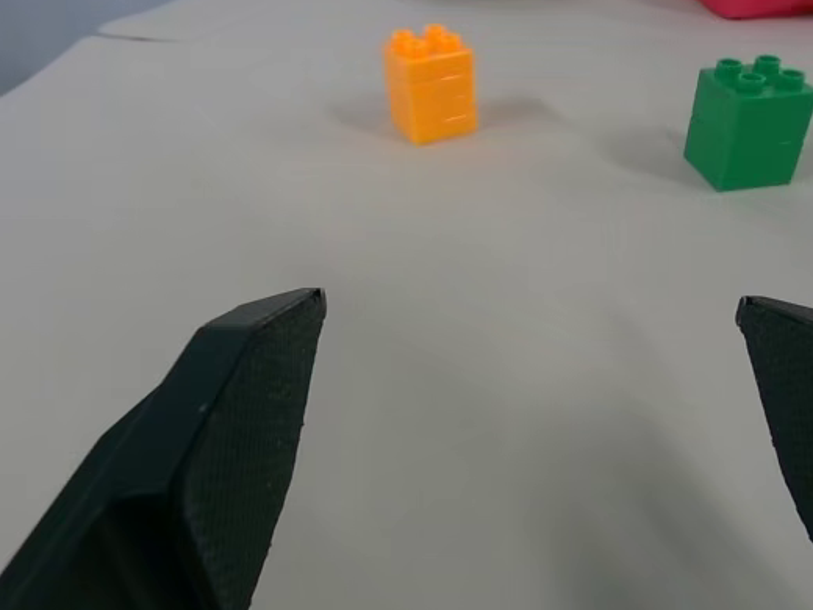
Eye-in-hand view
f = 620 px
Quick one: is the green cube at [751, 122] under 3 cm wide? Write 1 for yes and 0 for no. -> 0
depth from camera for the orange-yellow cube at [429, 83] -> Measured from the camera, the orange-yellow cube at [429, 83] is 26.7 cm away.
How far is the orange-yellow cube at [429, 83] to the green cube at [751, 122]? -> The vector from the orange-yellow cube at [429, 83] to the green cube at [751, 122] has a length of 13.2 cm.
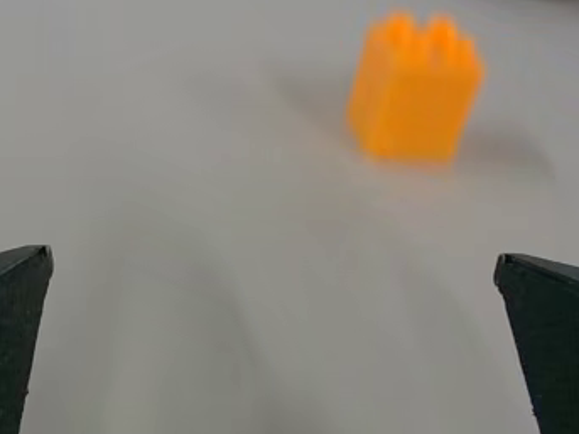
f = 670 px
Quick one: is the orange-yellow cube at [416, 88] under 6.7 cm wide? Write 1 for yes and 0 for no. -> 1
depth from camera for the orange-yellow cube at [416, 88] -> Measured from the camera, the orange-yellow cube at [416, 88] is 22.6 cm away.
